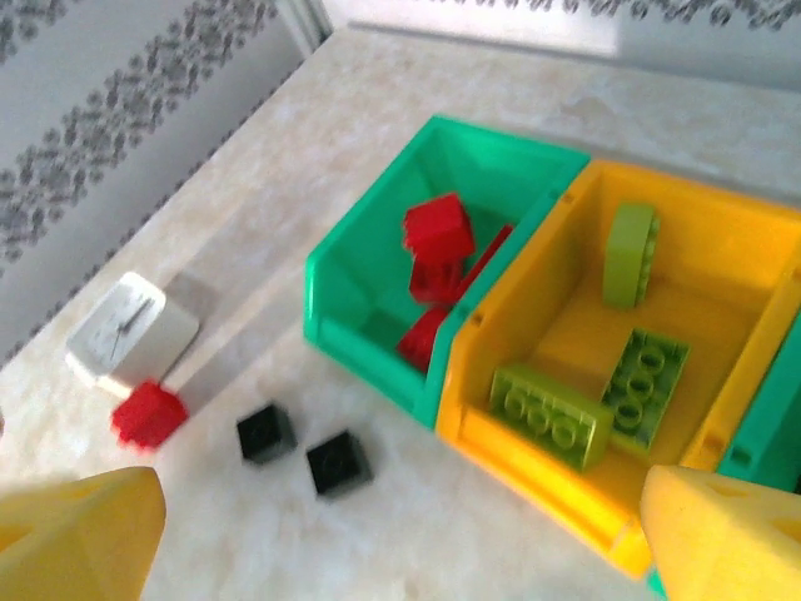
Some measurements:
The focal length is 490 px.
<question>If this photo were flipped vertically, which side would the lime green brick at (555, 416) be on, left or right?</question>
<answer>right</answer>
<question>If the arm carries something sideways from the black square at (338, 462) to the lime green brick at (555, 416), which direction does it move across the picture, right or left?</question>
<answer>right</answer>
<question>If the robot kept only the right half of the image, would the orange-yellow container at (724, 288) still be visible?</question>
<answer>yes</answer>
